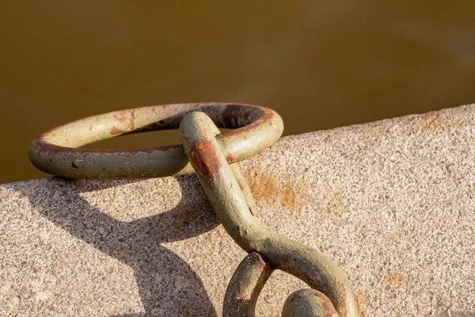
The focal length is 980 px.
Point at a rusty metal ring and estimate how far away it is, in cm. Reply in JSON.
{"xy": [150, 160], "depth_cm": 55.4}
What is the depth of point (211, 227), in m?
0.584
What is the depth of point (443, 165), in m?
0.619
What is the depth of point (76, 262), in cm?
56.2
